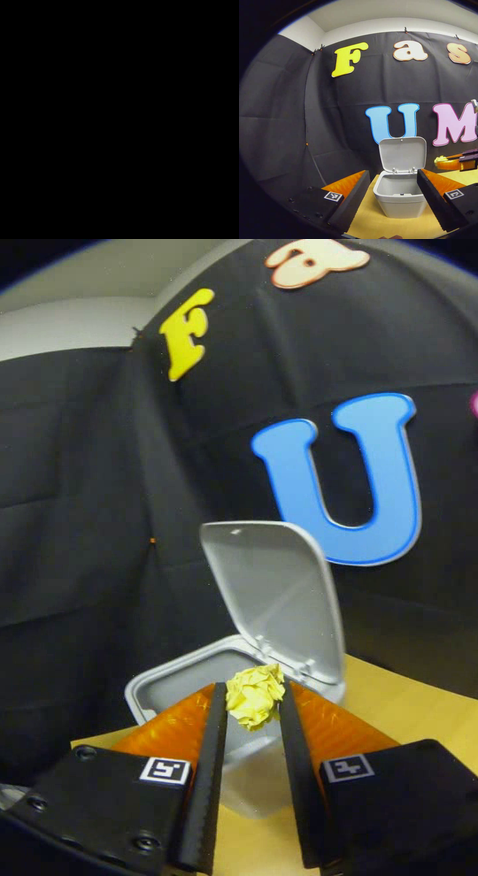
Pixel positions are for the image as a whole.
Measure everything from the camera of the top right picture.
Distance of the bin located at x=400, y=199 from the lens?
~9.0 in
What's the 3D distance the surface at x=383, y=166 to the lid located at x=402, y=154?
~4.7 in
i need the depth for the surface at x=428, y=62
~19.4 in
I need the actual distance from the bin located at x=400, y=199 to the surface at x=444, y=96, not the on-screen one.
~25.7 in
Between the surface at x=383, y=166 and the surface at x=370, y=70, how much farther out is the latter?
~8.6 in
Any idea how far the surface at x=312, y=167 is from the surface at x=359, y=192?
~32.7 in
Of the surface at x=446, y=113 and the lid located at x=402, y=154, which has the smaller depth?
the lid located at x=402, y=154
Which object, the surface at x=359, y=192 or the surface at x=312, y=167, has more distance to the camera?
the surface at x=312, y=167
